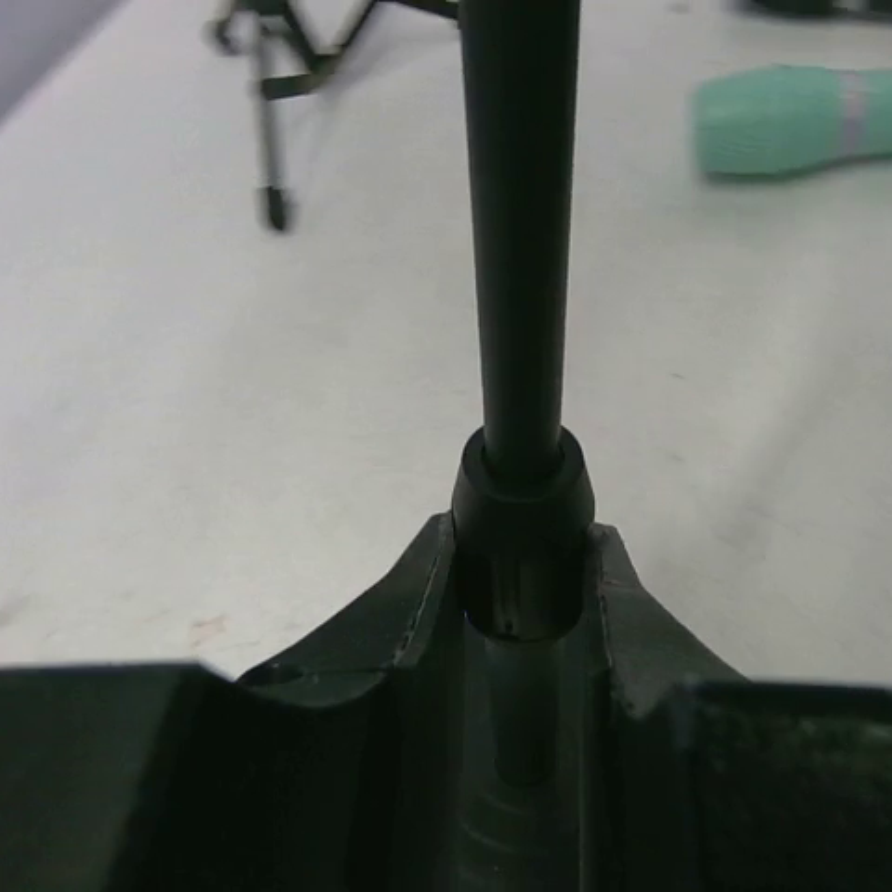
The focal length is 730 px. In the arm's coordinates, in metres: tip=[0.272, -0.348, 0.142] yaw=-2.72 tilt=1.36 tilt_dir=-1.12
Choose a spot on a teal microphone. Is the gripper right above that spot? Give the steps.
Teal microphone: pixel (766, 121)
Spot straight below the gripper: (529, 538)
Offset right in the picture ≈ 0.081 m
Offset up in the picture ≈ 0.218 m
Picture right, in the arm's axes = (cos(yaw), sin(yaw)) = (cos(-2.72), sin(-2.72)) = (-0.912, -0.409)
Picture up, in the arm's axes = (-sin(yaw), cos(yaw)) = (0.409, -0.912)
Move = offset right × picture right + offset up × picture up = 0.081 × (-0.912, -0.409) + 0.218 × (0.409, -0.912) = (0.015, -0.232) m
Goal = tip + move = (0.272, -0.348) + (0.015, -0.232) = (0.287, -0.580) m
Length of the move = √(0.015² + (-0.232)²) = 0.232 m
Lined up (within 0.02 m)? 0.232 ≥ 0.02, so no
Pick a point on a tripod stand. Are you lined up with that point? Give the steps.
Tripod stand: pixel (307, 51)
Spot straight below the gripper: (529, 538)
Offset right in the picture ≈ -0.148 m
Offset up in the picture ≈ 0.320 m
Picture right, in the arm's axes = (cos(yaw), sin(yaw)) = (cos(-2.72), sin(-2.72)) = (-0.912, -0.409)
Picture up, in the arm's axes = (-sin(yaw), cos(yaw)) = (0.409, -0.912)
Move = offset right × picture right + offset up × picture up = -0.148 × (-0.912, -0.409) + 0.320 × (0.409, -0.912) = (0.266, -0.231) m
Goal = tip + move = (0.272, -0.348) + (0.266, -0.231) = (0.538, -0.579) m
Length of the move = √(0.266² + (-0.231)²) = 0.352 m
Lined up (within 0.02 m)? 0.352 ≥ 0.02, so no
